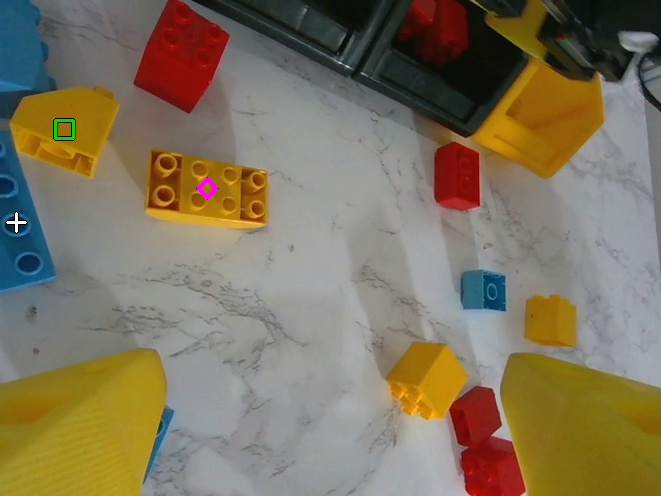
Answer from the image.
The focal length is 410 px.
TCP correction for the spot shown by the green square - left by 11.2 cm and up by 3.3 cm
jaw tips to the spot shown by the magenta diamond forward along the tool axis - 12.6 cm
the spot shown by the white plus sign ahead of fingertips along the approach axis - 7.4 cm
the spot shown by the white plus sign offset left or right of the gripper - left by 12.8 cm
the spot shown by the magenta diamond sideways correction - left by 6.6 cm
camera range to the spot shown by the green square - 16.5 cm
